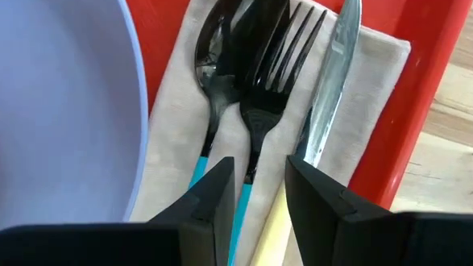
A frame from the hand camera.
After a quarter turn to the right, which edge would the knife at pixel (330, 72) be closer to, the top or bottom?
a. top
b. bottom
Answer: b. bottom
If the knife at pixel (330, 72) tows the spoon at pixel (225, 35) behind it, which way is the pair heading in the image, left or right?
a. left
b. right
Answer: b. right
